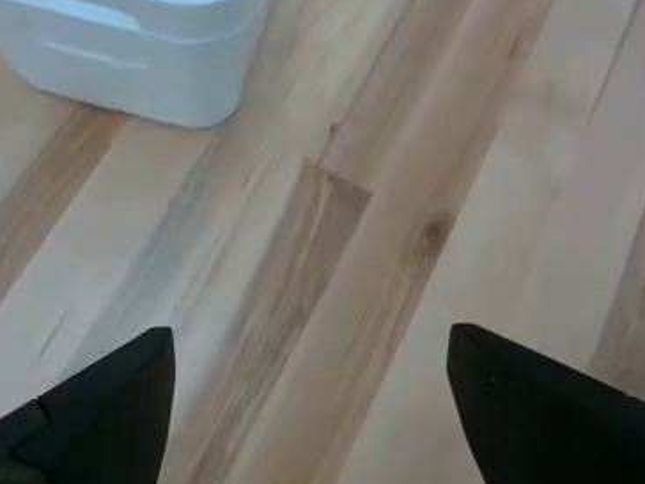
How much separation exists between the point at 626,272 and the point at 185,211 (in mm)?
230

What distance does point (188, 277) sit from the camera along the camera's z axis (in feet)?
0.897

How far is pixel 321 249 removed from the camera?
0.290 meters

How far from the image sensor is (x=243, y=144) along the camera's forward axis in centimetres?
30.1

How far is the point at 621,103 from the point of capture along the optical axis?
35.0 centimetres

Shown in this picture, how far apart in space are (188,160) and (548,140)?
19.8 centimetres

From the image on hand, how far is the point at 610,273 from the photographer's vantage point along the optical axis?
1.025ft

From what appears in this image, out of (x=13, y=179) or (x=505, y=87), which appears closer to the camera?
(x=13, y=179)

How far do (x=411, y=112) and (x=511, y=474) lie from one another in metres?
0.261

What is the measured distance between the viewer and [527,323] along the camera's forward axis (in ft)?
0.970

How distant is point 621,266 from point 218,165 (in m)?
0.215

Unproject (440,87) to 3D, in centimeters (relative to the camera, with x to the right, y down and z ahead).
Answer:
(6.5, -8.7, 33.3)

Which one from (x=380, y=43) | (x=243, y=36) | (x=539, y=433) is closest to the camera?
(x=539, y=433)

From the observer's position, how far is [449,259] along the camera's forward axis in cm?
29.9

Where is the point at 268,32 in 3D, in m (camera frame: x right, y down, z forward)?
(-0.032, -0.119, 0.327)

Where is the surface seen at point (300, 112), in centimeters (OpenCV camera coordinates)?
(-1.3, -7.0, 31.3)

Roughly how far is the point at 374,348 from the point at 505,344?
0.184 metres

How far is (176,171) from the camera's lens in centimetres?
29.0

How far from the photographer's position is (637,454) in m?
0.063

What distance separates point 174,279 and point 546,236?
0.634 feet

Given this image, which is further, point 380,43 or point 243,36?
point 380,43

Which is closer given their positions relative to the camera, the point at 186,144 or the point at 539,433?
the point at 539,433

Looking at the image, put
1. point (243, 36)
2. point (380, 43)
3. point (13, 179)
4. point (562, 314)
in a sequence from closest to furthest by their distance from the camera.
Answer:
point (243, 36), point (13, 179), point (562, 314), point (380, 43)
